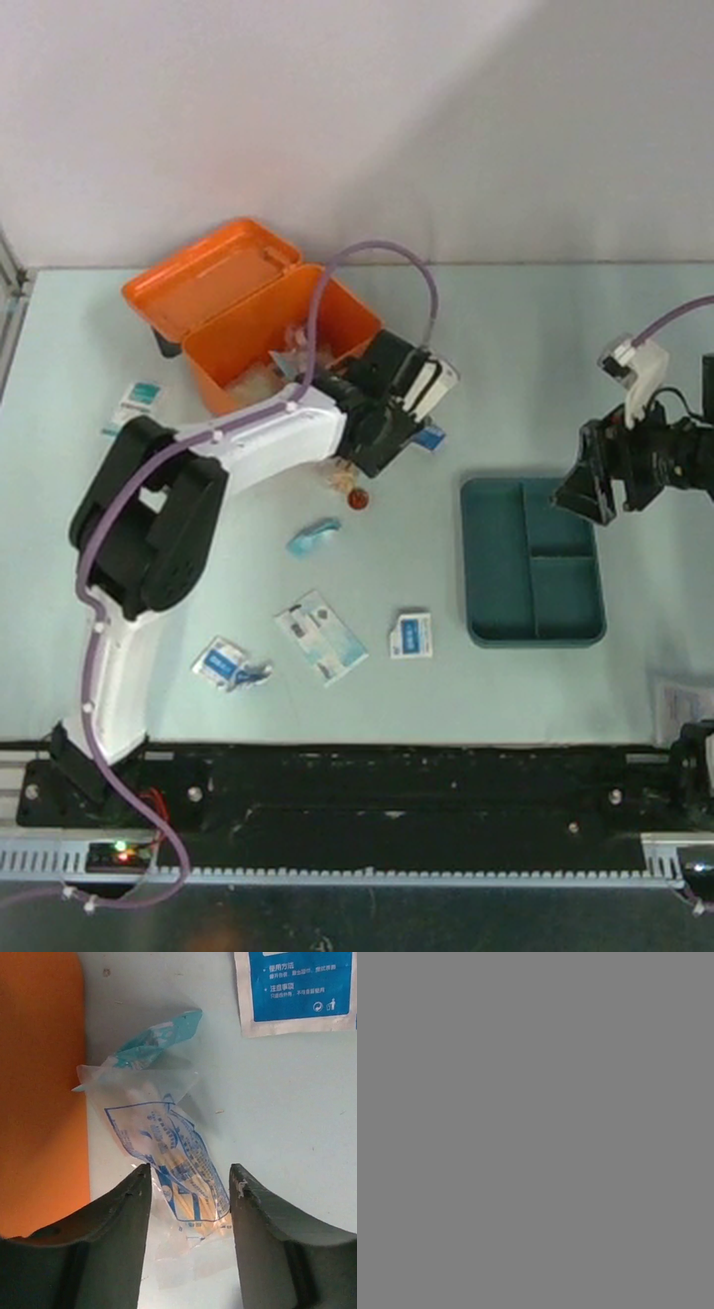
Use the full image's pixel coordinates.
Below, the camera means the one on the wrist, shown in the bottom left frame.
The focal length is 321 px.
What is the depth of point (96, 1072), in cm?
14.9
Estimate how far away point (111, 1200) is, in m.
0.10
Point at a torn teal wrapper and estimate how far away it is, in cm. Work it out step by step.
Position in the image: (161, 1030)
Opposite edges: (119, 1067), (202, 1012)
Span in pixels = √((202 − 119)² + (1067 − 1012)²) = 100 px
Physical span ≈ 4.6 cm
Depth = focal length × physical span / span in pixels = 321 × 4.6 / 100 = 14.8 cm
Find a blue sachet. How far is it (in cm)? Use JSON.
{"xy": [300, 990], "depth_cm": 12.6}
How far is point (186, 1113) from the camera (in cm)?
16.4
